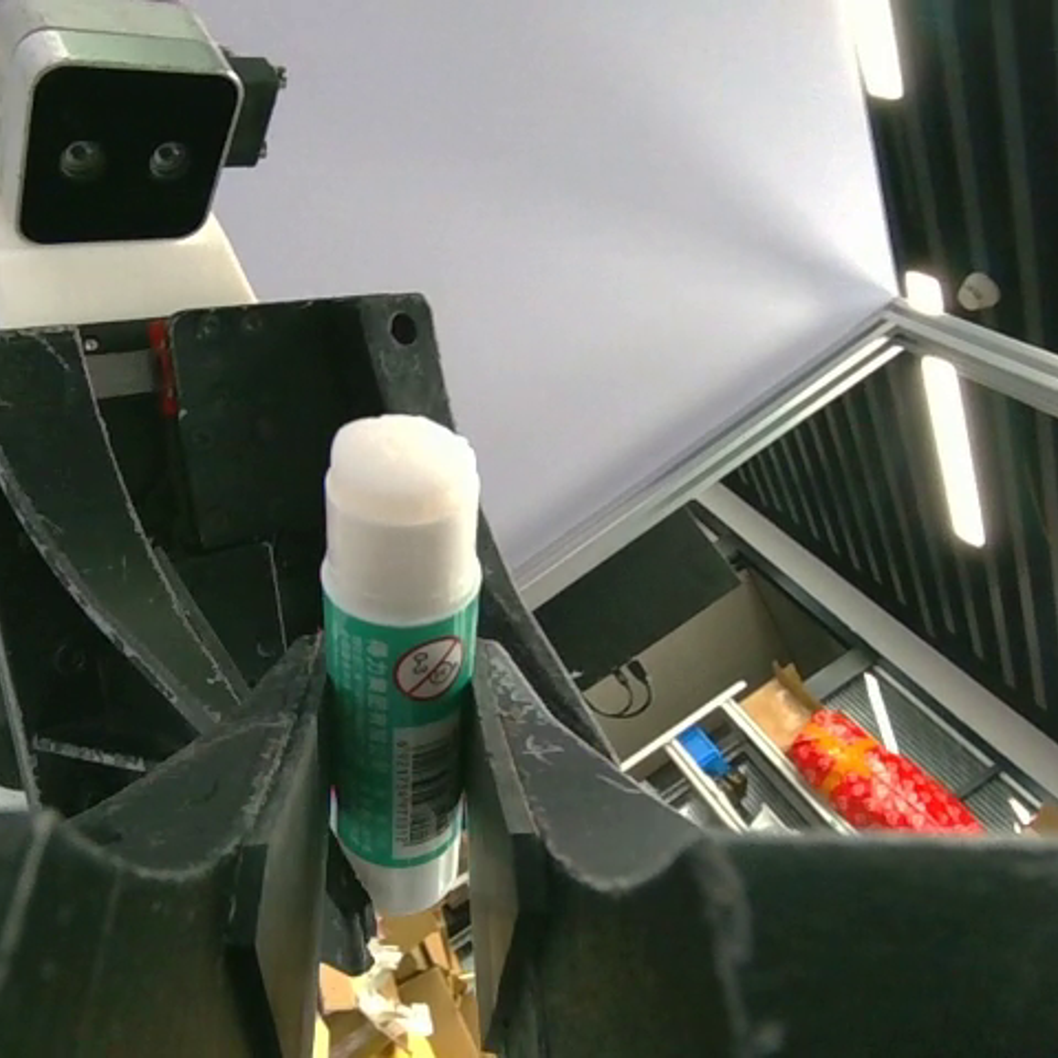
**How much jaw opening does the glue stick require?
(a) 0.02 m
(b) 0.03 m
(c) 0.05 m**
a

**I want to know how far the glue stick is from the camera.
(a) 0.19 m
(b) 0.11 m
(c) 0.06 m
(d) 0.03 m**
b

